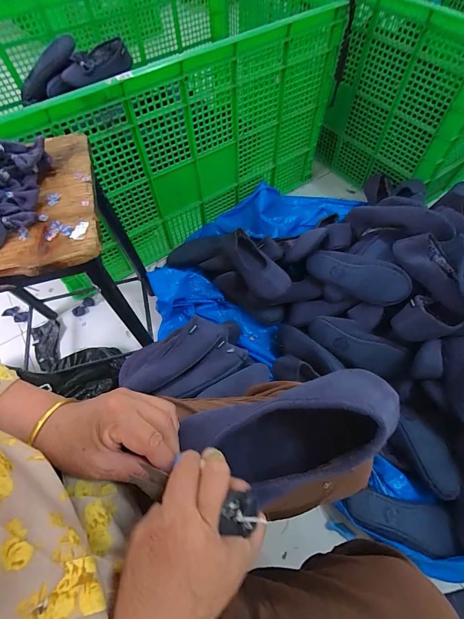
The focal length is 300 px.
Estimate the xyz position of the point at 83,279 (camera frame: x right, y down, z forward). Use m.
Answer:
(-0.464, -0.095, 0.943)

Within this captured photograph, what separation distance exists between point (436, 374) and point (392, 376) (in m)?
0.09

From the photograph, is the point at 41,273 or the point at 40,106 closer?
the point at 41,273

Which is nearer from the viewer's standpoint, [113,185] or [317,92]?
[113,185]

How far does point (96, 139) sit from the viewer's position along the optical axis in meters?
0.68

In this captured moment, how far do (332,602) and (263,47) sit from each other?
1011mm

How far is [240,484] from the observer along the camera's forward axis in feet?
0.77

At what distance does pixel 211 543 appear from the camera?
7.76 inches

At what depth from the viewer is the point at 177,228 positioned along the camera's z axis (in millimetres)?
1069

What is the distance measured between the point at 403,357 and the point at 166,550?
675 millimetres

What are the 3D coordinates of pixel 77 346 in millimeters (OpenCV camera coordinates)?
(-478, 114, 929)

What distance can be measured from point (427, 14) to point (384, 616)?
116.5 cm

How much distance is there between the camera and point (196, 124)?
31.05 inches

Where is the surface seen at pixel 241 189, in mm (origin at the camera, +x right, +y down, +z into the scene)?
(35, -429, 1077)

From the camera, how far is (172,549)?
0.631 feet

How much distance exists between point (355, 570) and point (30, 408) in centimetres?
34.6

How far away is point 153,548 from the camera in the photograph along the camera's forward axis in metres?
0.20

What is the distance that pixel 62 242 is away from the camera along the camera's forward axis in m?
0.42

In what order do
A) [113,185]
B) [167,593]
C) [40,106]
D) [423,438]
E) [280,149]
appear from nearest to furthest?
[167,593] < [40,106] < [423,438] < [113,185] < [280,149]

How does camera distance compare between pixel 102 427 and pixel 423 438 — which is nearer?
pixel 102 427

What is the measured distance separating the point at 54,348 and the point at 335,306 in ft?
2.76

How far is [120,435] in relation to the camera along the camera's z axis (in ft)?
0.83

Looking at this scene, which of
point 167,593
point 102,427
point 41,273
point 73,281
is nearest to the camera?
point 167,593
